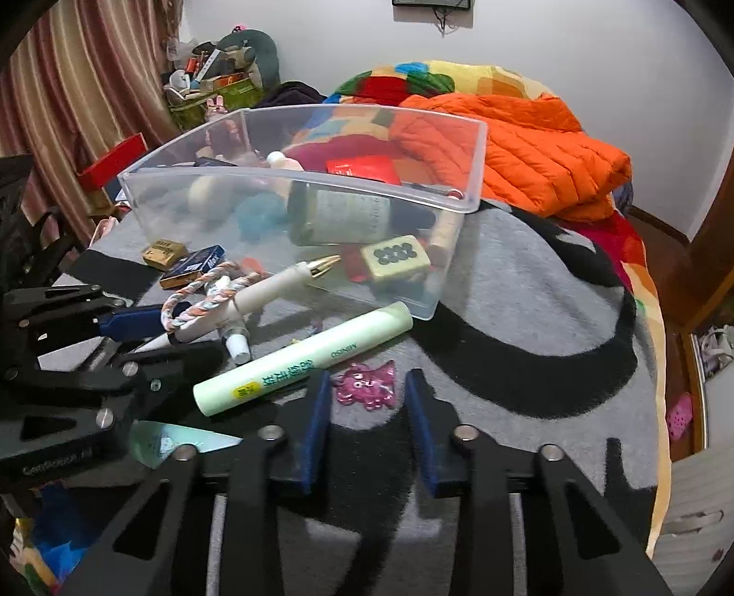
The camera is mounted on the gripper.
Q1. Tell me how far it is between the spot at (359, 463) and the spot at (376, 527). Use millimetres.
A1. around 28 mm

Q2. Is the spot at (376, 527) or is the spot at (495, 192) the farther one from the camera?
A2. the spot at (495, 192)

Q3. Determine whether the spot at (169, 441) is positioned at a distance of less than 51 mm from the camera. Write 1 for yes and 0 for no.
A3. 0

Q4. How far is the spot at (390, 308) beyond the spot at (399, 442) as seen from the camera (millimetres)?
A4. around 30 mm

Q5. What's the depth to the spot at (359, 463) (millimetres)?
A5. around 103 mm

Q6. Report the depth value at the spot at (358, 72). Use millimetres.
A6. around 1336 mm

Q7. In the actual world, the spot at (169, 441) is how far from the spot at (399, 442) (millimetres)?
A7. around 98 mm

